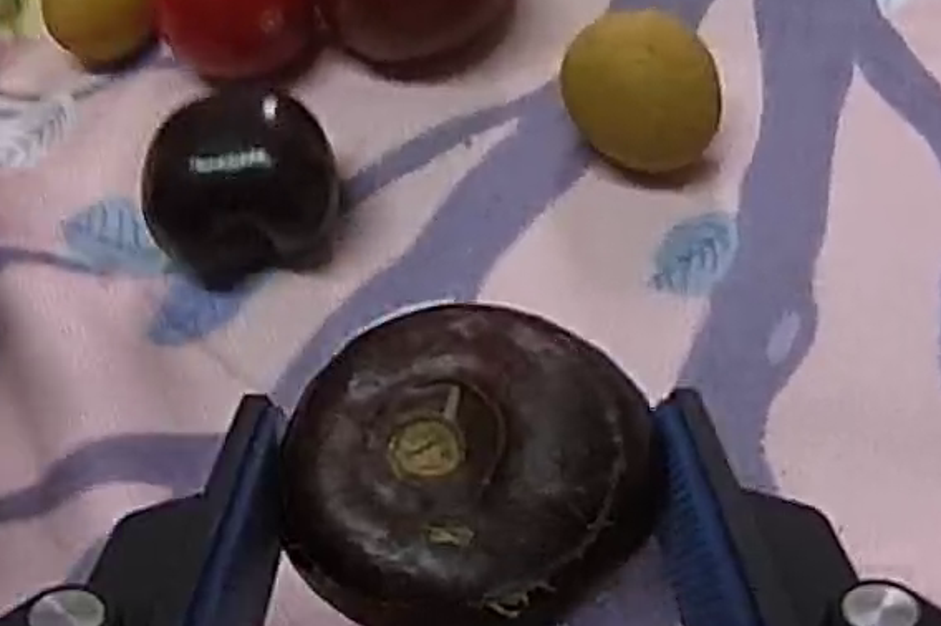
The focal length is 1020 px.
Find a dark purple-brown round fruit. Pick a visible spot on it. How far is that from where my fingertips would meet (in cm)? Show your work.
Where the fingertips would meet: at (487, 444), depth ≈ 12.9 cm
Dark purple-brown round fruit: at (468, 472), depth ≈ 10.3 cm
Forward = object depth - fingertip depth = 10.3 - 12.9 = -2.6 cm
Right of the fingertips ≈ -0.2 cm
Down from the fingertips ≈ -0.4 cm
Total distance = √(forward² + right² + down²) = √((-2.6)² + (-0.2)² + (-0.4)²) = 2.6 cm
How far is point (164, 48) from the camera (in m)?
0.206
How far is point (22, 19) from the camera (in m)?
0.216
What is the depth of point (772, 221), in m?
0.166
